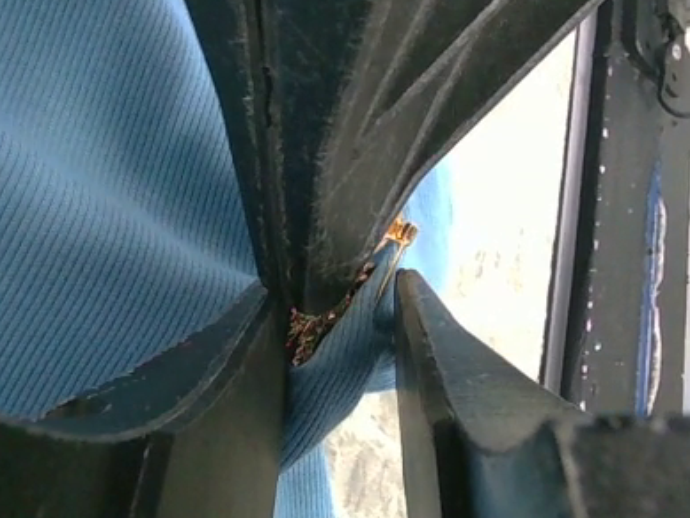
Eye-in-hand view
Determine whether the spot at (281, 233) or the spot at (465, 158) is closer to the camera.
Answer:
The spot at (281, 233).
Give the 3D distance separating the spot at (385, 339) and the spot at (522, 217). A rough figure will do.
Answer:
About 0.18 m.
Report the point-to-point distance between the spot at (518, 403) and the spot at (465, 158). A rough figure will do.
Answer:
About 0.20 m.
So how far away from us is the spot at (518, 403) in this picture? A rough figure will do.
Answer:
About 0.08 m.
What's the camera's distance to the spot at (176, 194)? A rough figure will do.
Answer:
About 0.17 m.
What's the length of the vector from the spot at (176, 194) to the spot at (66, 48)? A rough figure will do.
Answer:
About 0.04 m.
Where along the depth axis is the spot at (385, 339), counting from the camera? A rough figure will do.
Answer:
About 0.14 m.
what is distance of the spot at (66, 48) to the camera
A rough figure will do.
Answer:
About 0.16 m.
